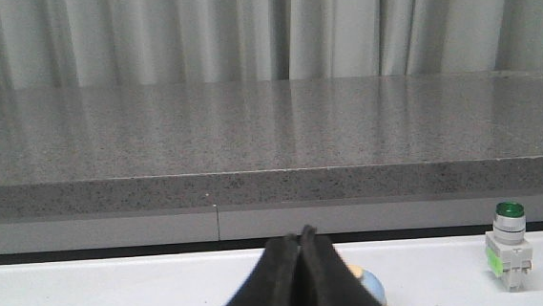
| distance camera to the green-capped white pushbutton switch @ <509, 250> | 43 cm. |
